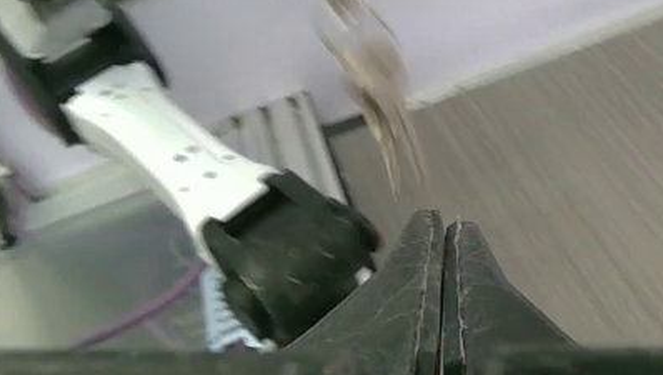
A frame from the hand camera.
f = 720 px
Need depth of the surface at (244,227) from the camera. Use cm.
43.3 cm
depth of the surface at (199,229)
Use cm.
44.0 cm
How much more distant than the surface at (402,209) is the surface at (134,205) in cm?
10.3 cm
In this picture, how far from the camera is the surface at (627,327) in cm?
46.0 cm
Find the distance between the surface at (102,69) and the camera. Use cm.
56.6 cm
Please compute the straight-line distance between the surface at (199,229) and the surface at (134,205). Use cm.
28.6 cm
Taking depth into account, what's the distance between the surface at (244,227) and the surface at (402,209) in cm?
20.3 cm
